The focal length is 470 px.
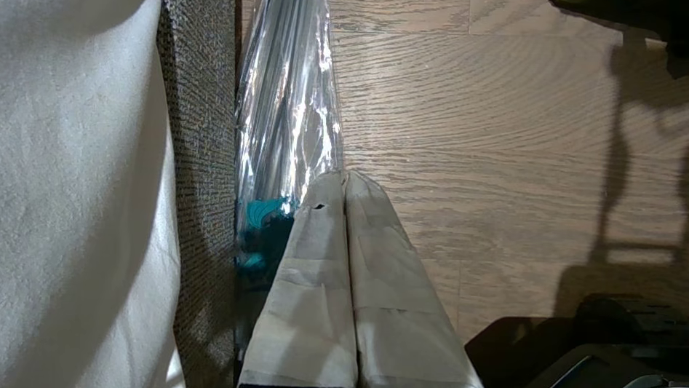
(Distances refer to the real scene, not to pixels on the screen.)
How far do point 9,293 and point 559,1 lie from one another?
606mm

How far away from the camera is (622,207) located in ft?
1.900

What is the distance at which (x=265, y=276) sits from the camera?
0.460 m

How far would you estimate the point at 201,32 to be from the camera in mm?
289

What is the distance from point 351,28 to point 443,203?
0.230m

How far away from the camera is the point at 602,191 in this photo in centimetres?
57.7

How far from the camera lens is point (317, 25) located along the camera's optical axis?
1.713ft

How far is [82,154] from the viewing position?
13.6 centimetres

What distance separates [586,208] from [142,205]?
533 millimetres

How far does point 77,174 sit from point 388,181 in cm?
44.7

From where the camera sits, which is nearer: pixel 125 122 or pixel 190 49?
pixel 125 122

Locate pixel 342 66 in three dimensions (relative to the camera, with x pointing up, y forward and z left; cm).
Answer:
(14.7, 55.0, 0.4)

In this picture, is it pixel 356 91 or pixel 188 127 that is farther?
pixel 356 91

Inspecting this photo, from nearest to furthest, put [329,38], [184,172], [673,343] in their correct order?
[184,172] → [673,343] → [329,38]

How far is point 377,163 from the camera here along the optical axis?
0.556 meters

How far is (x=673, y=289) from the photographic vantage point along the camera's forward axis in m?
0.588

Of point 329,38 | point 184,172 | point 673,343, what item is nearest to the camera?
point 184,172

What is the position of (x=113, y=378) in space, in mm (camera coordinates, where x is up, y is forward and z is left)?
(-66, 157, 82)

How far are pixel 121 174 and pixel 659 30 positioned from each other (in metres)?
0.612

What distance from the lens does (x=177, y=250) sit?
21.4 cm

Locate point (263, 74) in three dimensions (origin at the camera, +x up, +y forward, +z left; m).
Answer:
(0.129, 0.503, 0.089)

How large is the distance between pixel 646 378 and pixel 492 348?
263 millimetres

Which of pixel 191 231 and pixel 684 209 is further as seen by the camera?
pixel 684 209
